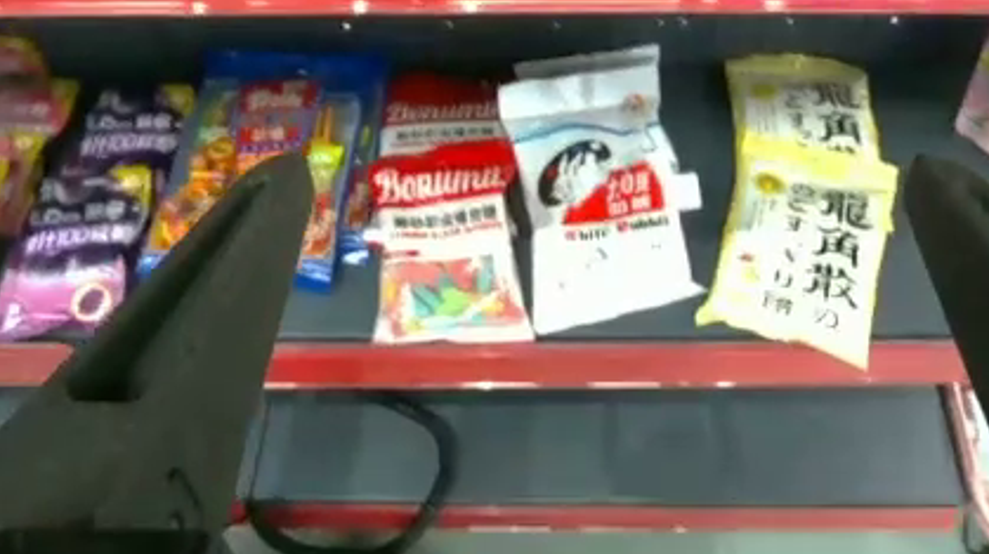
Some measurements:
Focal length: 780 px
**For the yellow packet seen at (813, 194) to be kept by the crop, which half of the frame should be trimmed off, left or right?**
Left

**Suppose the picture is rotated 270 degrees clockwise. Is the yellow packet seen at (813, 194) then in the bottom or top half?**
Top

